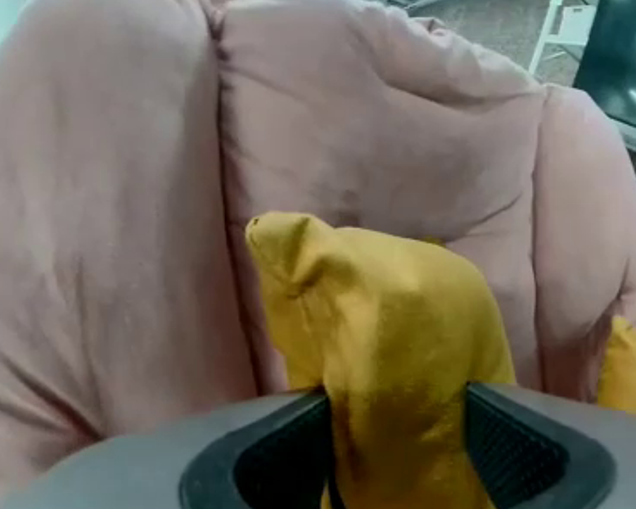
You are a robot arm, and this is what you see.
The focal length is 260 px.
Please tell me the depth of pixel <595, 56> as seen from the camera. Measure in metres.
Maybe 0.541 m.

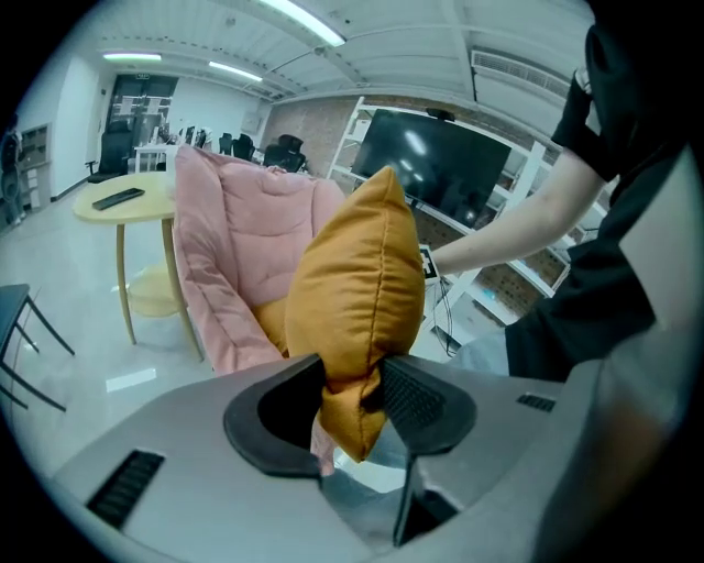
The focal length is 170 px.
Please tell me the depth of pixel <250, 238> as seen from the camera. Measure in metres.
Maybe 0.459 m.

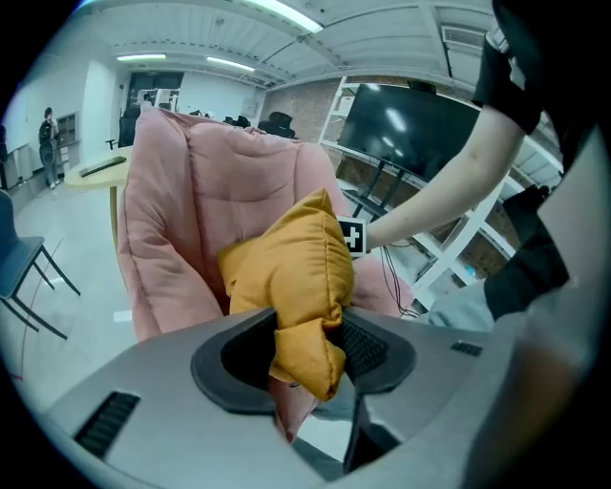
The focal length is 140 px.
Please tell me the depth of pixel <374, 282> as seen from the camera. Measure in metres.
Maybe 0.434 m.

